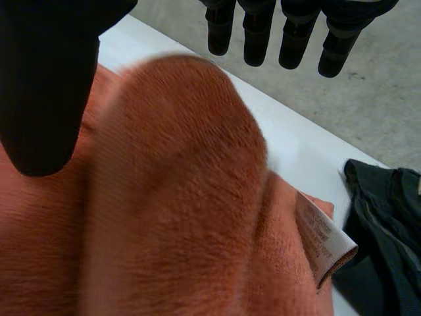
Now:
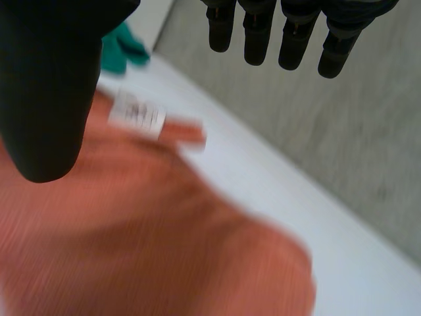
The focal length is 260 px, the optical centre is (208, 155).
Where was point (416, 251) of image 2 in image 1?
[282, 90]
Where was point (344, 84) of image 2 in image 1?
out of view
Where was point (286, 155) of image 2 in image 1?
[152, 23]
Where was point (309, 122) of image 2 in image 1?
out of view
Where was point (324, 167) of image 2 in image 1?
[192, 26]
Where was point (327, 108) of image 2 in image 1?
out of view
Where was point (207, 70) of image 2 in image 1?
out of view
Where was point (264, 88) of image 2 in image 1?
out of view
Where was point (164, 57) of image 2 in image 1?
out of view
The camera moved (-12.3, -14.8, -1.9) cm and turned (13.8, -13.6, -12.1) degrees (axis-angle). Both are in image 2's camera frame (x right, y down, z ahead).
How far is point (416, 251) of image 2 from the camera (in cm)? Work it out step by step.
Match in image 1: (282, 90)
Lens distortion: small
Corrected for the turn = (282, 90) rotated by (-13.8, 13.6, 12.1) degrees = (359, 175)
Disparity in y = 175 - 251 = -76 px
Pixels from centre = 175 - 155 = 20 px
Depth = (focal length * move down - pixels from centre * move ahead) / disparity = (260 * (-14.8) - 20 * (-1.9)) / (-76) = (-3848 - (-38)) / (-76) = -3810 / (-76) = 50.1 cm
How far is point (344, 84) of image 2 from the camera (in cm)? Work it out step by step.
Match in image 1: out of view, so can't triangulate
Depth by eye ≈ 55.5 cm
